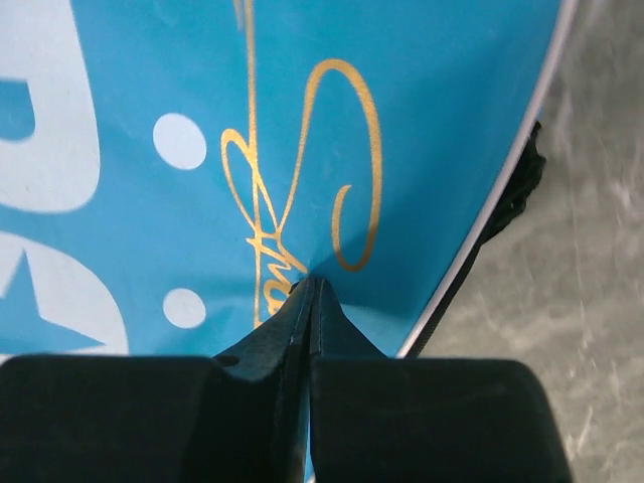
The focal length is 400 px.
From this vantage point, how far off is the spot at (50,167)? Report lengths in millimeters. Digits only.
154

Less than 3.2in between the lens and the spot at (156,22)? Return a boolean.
false

